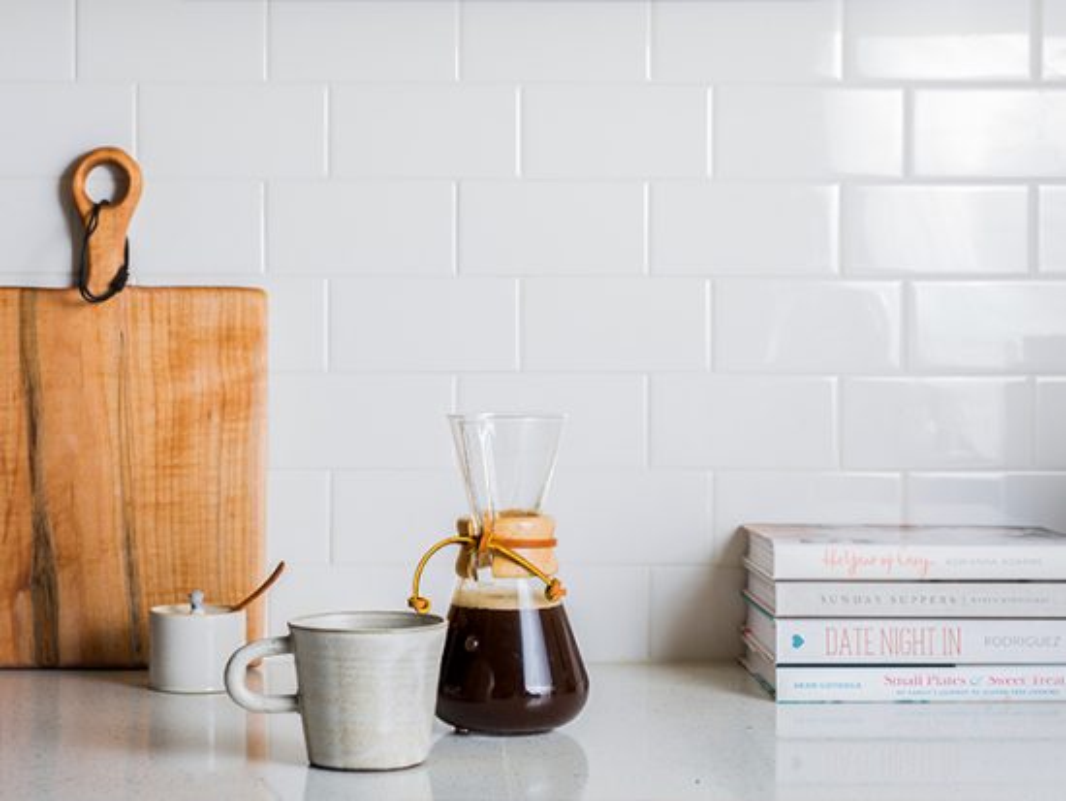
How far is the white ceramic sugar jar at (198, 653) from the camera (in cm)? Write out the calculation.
Edge pixels: (149, 639), (247, 639)
Physical size ≈ 7.4 cm
Size in pixels = 247 − 149 = 98 px
Focal length ≈ 2580 px
Depth = focal length × physical size / size in pixels = 2580 × 7.4 / 98 = 194.8 cm
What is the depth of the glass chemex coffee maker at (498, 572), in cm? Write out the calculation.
Edge pixels: (473, 414), (508, 734)
Physical size ≈ 22.1 cm
Size in pixels = √((508 − 473)² + (734 − 414)²) = 322 px
Depth = focal length × physical size / size in pixels = 2580 × 22.1 / 322 = 177.1 cm
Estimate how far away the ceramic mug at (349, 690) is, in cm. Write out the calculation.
Edge pixels: (224, 685), (438, 685)
Physical size ≈ 14.0 cm
Size in pixels = 438 − 224 = 214 px
Depth = focal length × physical size / size in pixels = 2580 × 14.0 / 214 = 168.8 cm
